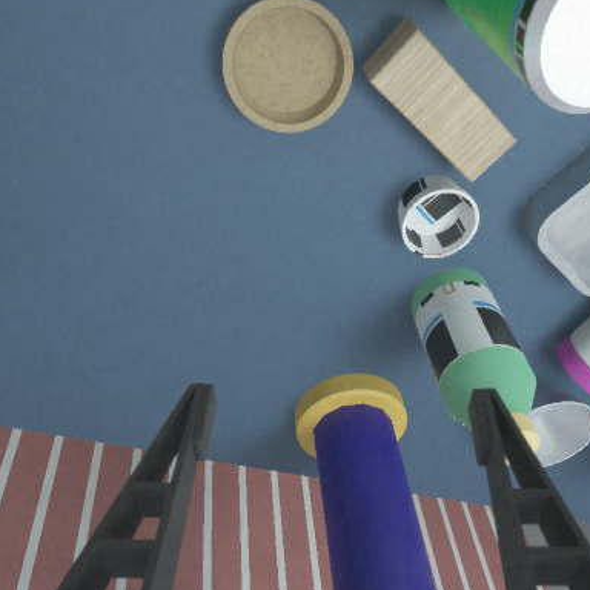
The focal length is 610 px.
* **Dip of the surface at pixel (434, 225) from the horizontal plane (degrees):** 1
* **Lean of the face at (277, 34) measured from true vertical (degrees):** 90
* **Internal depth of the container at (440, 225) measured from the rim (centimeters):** 2.0
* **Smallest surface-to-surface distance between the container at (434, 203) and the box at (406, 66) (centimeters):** 0.7
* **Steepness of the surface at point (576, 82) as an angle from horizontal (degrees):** 0
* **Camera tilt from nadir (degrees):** 38
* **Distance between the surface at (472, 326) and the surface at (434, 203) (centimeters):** 8.0
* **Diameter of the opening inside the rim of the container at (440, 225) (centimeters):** 4.3
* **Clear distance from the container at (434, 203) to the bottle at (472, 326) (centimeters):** 2.8
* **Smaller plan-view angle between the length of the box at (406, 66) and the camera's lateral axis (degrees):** 41
